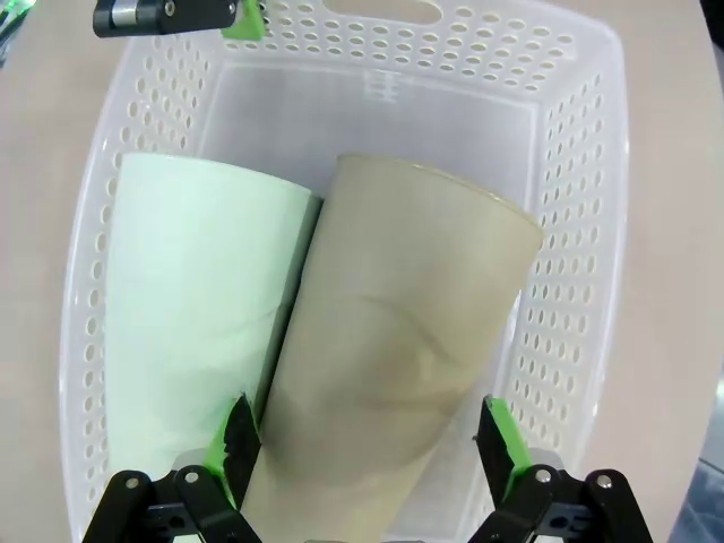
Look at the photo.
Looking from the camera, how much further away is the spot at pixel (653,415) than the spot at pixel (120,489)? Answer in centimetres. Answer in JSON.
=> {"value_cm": 12.6}
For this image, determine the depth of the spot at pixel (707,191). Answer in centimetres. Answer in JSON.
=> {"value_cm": 20.3}
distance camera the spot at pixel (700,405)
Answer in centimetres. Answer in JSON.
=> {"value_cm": 20.2}
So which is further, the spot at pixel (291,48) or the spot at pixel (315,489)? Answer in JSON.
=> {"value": "spot at pixel (291,48)"}
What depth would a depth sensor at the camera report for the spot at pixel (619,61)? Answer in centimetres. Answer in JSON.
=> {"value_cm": 12.7}
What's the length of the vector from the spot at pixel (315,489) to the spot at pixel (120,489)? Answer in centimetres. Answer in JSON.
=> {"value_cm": 7.6}
